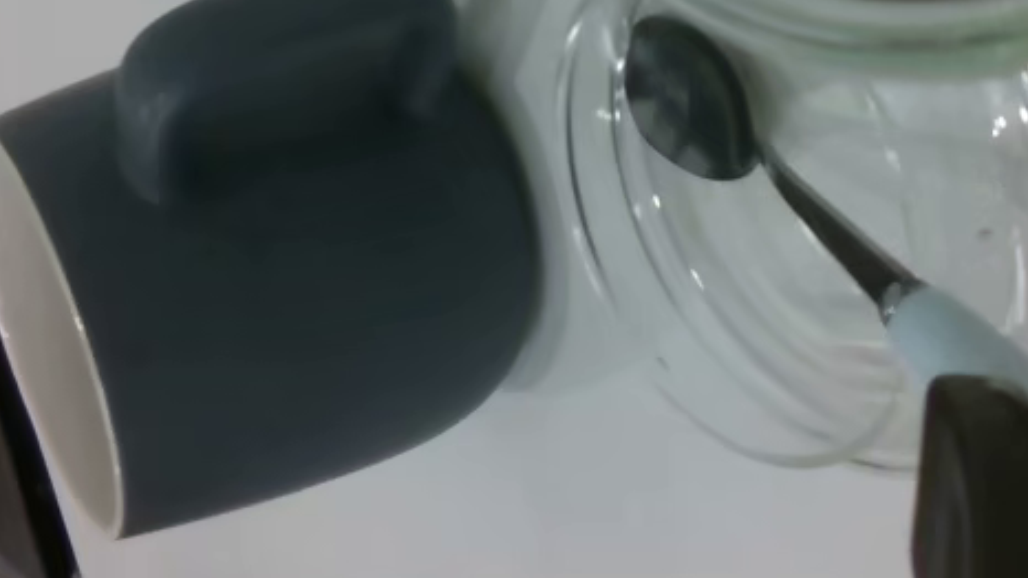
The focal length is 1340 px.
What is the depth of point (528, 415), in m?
0.297
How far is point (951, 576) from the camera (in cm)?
9.2
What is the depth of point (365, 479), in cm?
38.6
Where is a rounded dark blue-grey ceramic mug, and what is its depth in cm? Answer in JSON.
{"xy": [261, 248], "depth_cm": 23.1}
